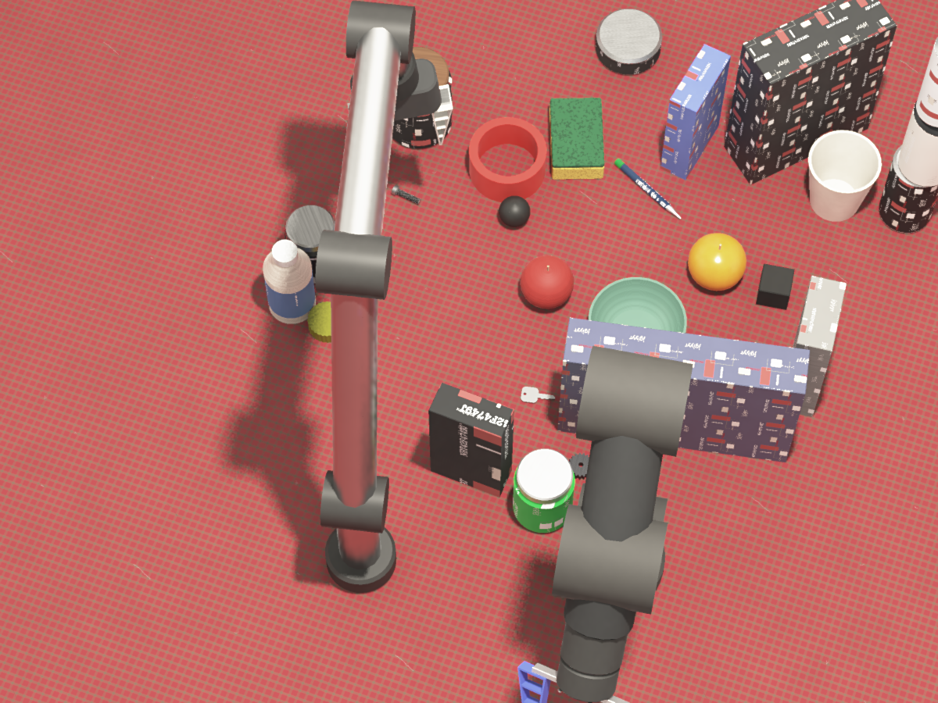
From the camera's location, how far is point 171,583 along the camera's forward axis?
282.4cm

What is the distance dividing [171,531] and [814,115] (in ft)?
3.06

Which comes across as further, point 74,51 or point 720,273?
point 74,51

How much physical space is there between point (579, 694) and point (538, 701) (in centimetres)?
8.3

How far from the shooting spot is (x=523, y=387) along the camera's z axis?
293.2 cm

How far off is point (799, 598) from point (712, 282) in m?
0.41

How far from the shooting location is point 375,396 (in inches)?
99.71

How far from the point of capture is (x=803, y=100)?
2.93m

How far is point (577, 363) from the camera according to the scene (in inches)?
107.81

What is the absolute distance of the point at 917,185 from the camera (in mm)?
2924

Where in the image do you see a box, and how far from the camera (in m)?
(818, 333), 2.766 m

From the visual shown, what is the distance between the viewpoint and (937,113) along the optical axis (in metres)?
2.78

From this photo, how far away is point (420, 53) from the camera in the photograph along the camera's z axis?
301.0 centimetres

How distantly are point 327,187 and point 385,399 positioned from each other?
0.31 m

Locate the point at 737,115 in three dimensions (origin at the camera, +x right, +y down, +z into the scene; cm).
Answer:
(33.2, -29.1, 299.5)

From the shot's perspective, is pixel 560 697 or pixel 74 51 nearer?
pixel 560 697

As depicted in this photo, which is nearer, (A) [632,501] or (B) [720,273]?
(A) [632,501]

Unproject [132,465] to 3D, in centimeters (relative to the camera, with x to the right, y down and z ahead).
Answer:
(-40.1, 13.7, 289.0)

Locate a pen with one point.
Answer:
(645, 187)
